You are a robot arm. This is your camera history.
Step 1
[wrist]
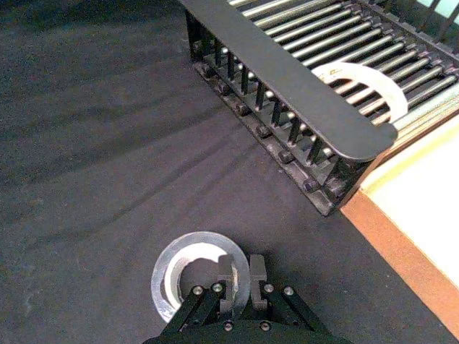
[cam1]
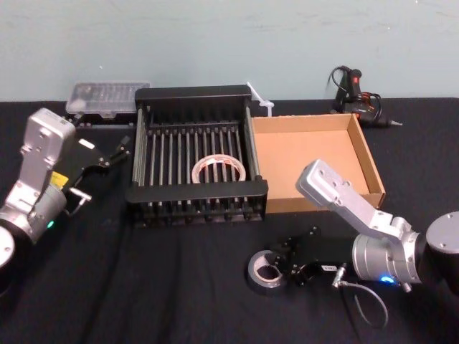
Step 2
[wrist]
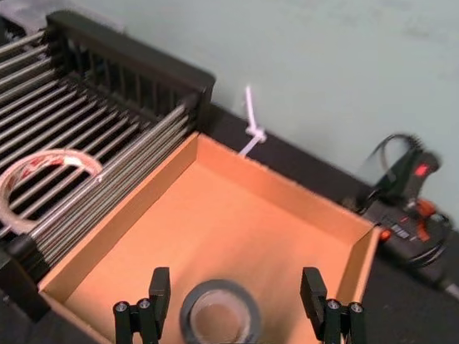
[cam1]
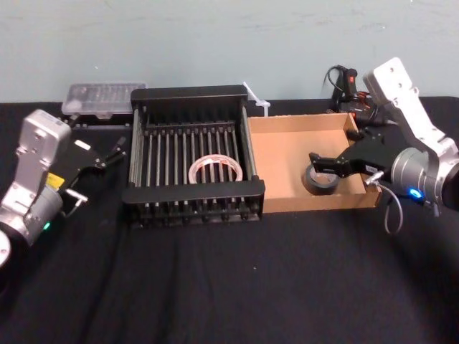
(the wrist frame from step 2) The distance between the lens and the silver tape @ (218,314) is 10.2 inches.
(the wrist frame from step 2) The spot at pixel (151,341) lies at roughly 5.5 inches from the camera.
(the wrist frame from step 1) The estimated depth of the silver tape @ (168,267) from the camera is 7.0 inches.
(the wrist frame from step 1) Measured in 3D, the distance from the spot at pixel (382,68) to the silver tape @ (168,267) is 10.9 inches.
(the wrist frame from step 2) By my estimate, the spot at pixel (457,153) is 12.8 inches from the camera.
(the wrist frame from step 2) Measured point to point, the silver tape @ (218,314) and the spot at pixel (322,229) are 5.3 inches apart.
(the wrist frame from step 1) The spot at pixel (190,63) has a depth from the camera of 12.4 inches.
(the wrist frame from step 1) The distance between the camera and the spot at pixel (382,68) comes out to 11.3 inches.
